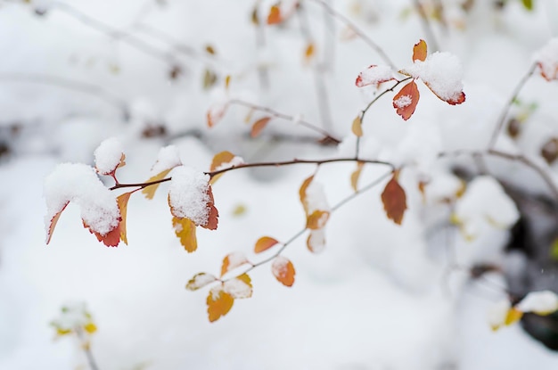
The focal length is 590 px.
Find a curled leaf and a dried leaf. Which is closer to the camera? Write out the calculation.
Curled leaf: pixel (394, 200), depth ≈ 31.3 cm
Dried leaf: pixel (123, 214), depth ≈ 24.7 cm
Comparison: 24.7 < 31.3
Closer to the camera: dried leaf
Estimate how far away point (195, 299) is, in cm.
43.8
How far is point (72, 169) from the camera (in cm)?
23.9
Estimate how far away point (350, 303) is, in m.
0.45
